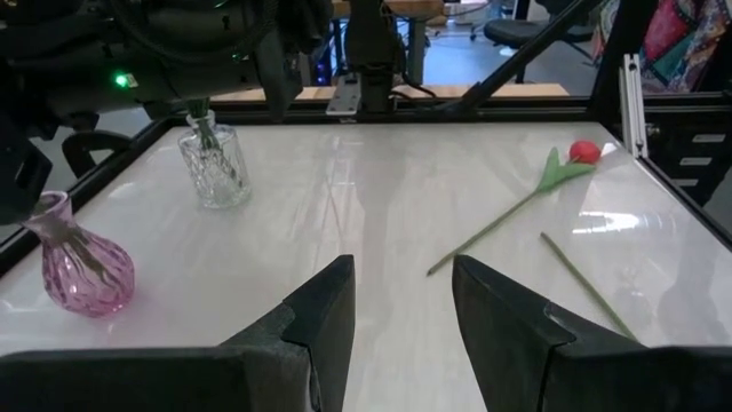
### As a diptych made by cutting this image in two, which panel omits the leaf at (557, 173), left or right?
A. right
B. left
B.

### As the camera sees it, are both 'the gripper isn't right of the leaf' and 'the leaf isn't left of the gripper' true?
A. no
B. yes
B.

